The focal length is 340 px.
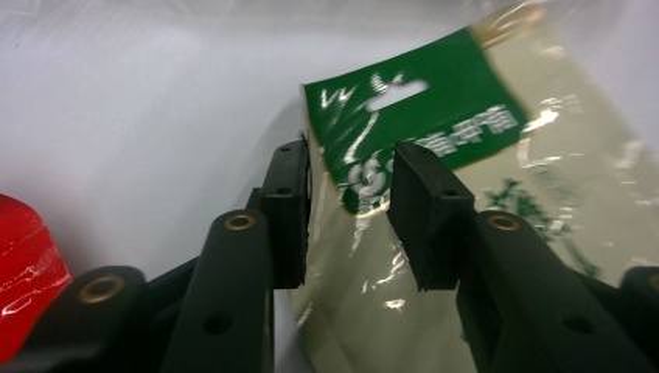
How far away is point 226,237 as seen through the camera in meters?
0.070

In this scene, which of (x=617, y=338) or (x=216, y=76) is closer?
(x=617, y=338)

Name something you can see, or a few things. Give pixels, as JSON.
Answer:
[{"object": "green band", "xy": [451, 100]}]

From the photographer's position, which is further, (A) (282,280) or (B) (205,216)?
(B) (205,216)

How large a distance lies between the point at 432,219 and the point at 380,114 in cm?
5.7

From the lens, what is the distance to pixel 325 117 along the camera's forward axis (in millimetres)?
120

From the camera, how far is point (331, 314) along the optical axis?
103mm

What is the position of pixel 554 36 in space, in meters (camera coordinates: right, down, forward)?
(0.089, -0.060, 0.133)

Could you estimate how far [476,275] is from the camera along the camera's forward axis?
0.231ft

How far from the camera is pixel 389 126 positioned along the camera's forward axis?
0.120 m

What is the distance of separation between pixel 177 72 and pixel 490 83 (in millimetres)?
116

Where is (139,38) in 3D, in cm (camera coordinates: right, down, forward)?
(-7.2, -5.6, 12.6)

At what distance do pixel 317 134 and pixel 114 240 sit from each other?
0.245ft

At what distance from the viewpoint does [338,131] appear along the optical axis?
119mm

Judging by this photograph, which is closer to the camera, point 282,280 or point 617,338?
point 617,338

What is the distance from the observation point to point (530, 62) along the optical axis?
0.130 metres

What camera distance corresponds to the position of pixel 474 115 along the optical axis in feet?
0.402
